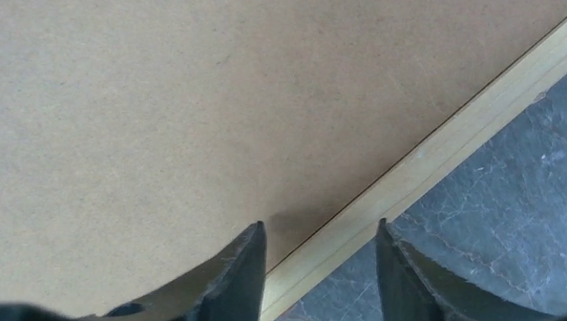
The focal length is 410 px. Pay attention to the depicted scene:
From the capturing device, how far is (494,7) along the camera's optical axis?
0.149 m

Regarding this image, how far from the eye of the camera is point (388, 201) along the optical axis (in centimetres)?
16.2

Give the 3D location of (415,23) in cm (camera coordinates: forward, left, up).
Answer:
(15.1, -4.9, 5.1)

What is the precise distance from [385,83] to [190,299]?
0.358 ft

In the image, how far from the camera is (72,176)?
6.36 inches

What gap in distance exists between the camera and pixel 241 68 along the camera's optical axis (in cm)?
15.3

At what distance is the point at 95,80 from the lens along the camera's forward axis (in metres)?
0.154

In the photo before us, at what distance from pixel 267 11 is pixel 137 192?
0.271 ft

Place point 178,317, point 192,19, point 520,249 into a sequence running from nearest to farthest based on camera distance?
1. point 178,317
2. point 192,19
3. point 520,249

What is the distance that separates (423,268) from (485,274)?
0.327ft

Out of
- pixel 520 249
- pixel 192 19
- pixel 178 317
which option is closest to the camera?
pixel 178 317

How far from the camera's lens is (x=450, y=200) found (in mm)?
166

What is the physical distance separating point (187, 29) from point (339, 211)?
8.7 centimetres

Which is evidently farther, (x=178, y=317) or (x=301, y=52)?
(x=301, y=52)

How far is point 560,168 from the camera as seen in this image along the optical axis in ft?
0.531

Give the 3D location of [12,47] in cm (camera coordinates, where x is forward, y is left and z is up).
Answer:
(15.3, 9.2, 3.8)

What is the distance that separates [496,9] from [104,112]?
14.9 cm

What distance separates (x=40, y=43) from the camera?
15.2 cm

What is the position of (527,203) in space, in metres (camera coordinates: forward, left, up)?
(0.166, -0.104, -0.018)

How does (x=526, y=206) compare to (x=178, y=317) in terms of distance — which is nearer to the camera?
(x=178, y=317)

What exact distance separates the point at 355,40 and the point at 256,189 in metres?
0.067

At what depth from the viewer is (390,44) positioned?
0.501ft
